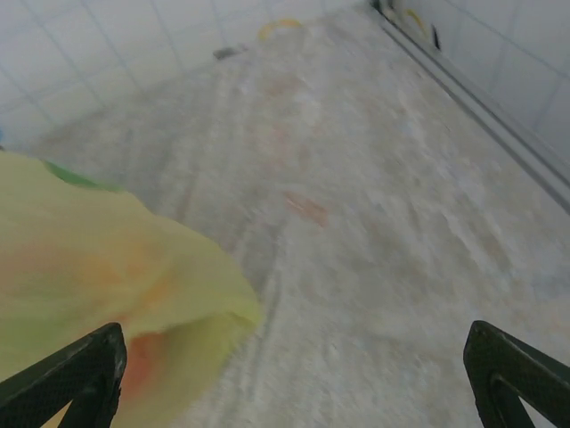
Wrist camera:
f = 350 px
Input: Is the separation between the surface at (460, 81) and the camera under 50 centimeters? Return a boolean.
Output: true
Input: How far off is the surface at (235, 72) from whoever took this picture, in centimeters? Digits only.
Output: 46.3
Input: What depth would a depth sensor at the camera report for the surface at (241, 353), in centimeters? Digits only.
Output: 26.1
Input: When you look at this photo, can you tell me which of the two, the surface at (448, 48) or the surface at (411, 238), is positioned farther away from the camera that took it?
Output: surface at (448, 48)
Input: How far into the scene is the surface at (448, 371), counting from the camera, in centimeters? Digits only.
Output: 22.4
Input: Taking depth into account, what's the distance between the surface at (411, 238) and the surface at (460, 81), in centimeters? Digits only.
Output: 22.9
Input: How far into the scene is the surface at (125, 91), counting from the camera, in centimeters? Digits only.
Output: 51.2
